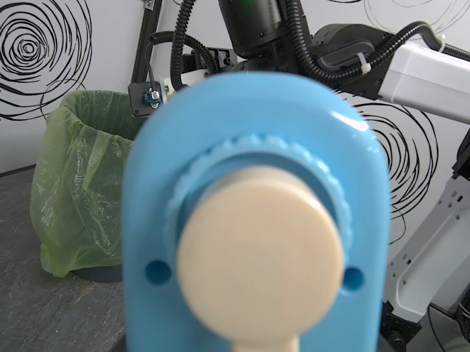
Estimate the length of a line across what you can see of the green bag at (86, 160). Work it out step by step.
True span ≈ 26.3 cm
Edge pixels: (68, 272), (98, 90)
Span in pixels = √((98 - 68)² + (272 - 90)²) = 184 px
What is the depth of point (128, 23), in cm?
78.3
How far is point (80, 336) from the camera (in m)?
0.391
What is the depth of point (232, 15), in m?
0.266
